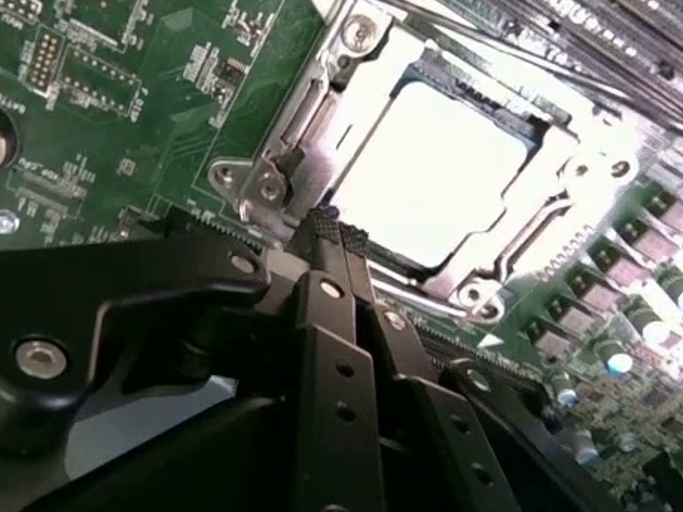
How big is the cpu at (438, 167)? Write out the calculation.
Physical size ≈ 4.3 cm
Edges: (388, 248), (474, 110)
Size in pixels = √((474 - 388)² + (248 - 110)²) = 163 px
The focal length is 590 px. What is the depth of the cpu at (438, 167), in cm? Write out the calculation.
Distance = focal length × physical size / size in pixels = 590 × 4.3 / 163 = 15.6 cm
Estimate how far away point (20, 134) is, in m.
0.164
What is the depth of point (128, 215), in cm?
17.6
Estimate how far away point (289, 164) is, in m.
0.159
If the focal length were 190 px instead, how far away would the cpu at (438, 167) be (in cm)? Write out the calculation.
Distance = focal length × physical size / size in pixels = 190 × 4.3 / 163 = 5.0 cm
